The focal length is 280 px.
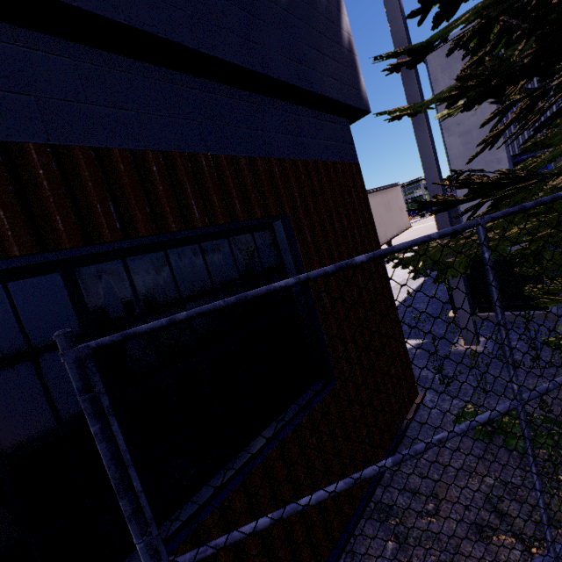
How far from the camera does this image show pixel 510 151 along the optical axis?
17.8 ft

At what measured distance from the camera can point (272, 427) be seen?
78.8 inches

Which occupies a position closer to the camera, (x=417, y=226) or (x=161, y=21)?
(x=161, y=21)

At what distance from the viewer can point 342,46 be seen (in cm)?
295

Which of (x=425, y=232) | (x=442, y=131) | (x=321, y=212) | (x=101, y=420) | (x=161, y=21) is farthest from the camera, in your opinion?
(x=425, y=232)

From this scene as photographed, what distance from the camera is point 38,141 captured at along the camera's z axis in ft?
3.90

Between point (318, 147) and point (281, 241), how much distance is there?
1101 mm

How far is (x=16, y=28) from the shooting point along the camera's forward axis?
1.19 metres

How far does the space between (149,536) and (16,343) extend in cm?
98

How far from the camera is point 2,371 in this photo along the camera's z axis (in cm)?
112

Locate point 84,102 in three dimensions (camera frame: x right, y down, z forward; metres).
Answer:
(-0.93, -0.85, 1.33)

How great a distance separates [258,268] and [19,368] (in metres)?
1.42

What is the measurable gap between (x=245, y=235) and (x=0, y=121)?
4.39ft

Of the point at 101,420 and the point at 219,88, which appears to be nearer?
the point at 101,420

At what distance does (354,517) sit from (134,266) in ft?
8.37

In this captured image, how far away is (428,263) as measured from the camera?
366cm

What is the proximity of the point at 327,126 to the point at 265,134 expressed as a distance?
1.00 meters

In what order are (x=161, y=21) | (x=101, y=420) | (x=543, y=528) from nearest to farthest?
1. (x=101, y=420)
2. (x=161, y=21)
3. (x=543, y=528)

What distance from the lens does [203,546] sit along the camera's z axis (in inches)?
48.6

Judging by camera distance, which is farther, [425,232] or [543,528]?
[425,232]

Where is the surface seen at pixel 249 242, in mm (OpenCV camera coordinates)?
(-236, -290, 2131)

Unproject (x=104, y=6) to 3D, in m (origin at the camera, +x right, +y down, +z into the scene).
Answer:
(-0.80, -1.23, 1.26)

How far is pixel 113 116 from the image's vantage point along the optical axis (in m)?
1.42
